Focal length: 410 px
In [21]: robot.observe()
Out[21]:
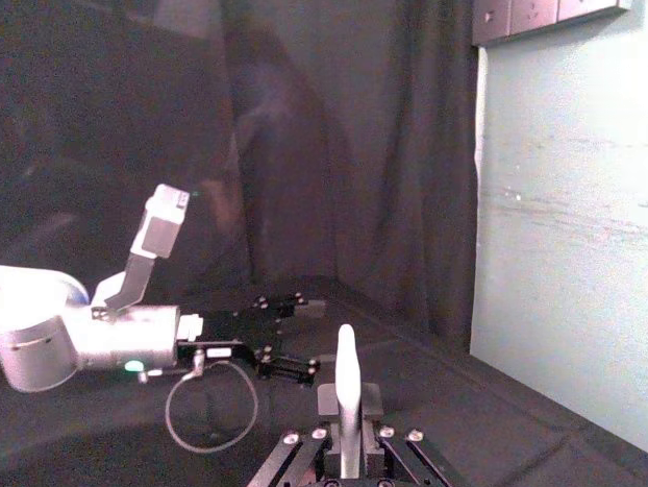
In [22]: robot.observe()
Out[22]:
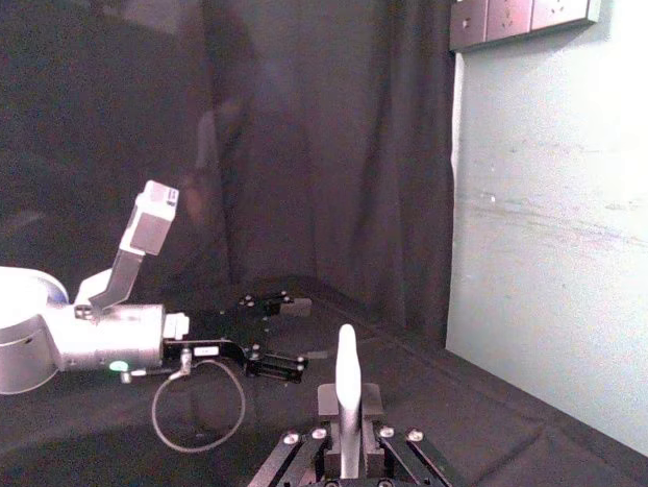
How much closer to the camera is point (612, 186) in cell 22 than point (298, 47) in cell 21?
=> 4.5 inches
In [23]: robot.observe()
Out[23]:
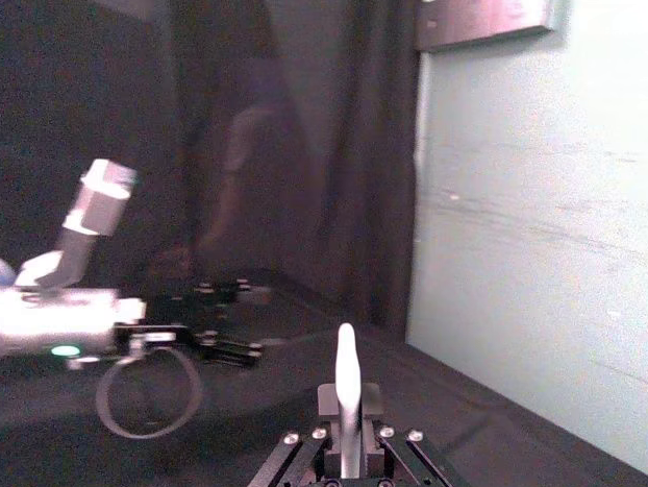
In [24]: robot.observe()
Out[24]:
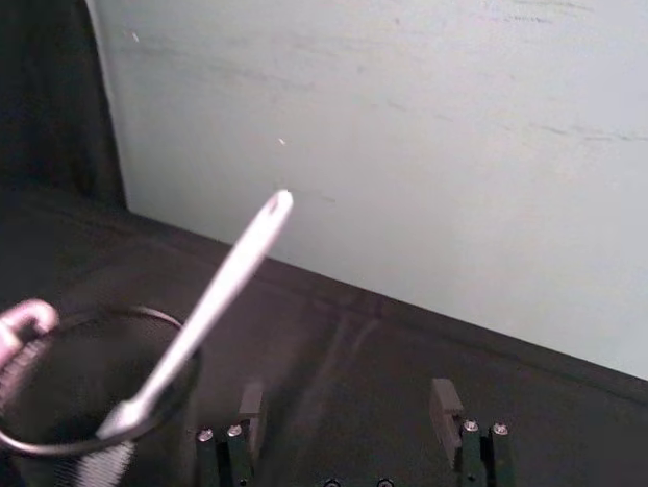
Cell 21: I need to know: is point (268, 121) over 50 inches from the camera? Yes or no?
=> No
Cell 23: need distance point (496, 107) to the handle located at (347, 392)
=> ~29.8 inches
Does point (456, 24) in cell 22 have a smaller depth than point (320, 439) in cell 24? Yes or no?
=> No
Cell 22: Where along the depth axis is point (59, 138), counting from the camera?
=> ~26.7 inches
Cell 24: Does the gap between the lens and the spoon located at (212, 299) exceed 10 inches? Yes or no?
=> No
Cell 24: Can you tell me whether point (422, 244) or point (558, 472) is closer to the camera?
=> Point (558, 472)
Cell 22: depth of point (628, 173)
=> ~24.9 inches
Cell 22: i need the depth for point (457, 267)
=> ~36.9 inches
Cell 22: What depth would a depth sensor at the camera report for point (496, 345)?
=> ~34.5 inches
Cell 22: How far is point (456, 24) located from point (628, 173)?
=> ~16.7 inches
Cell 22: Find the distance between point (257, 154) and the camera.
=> ~32.2 inches
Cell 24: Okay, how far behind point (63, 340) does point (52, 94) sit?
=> ~23.2 inches
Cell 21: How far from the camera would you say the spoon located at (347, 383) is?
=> ~5.8 inches
